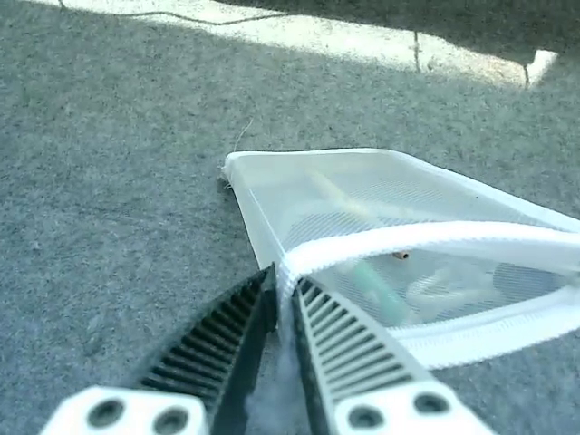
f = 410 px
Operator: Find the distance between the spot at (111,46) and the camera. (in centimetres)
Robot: Roughly 36.2 centimetres.
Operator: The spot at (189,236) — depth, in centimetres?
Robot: Looks like 31.4 centimetres.
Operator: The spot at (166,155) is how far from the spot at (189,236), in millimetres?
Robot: ~72 millimetres
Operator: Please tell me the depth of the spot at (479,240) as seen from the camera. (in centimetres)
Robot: Roughly 13.7 centimetres.
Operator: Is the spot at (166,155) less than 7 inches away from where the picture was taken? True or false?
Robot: False.
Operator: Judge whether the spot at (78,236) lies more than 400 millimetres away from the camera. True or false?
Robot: False.
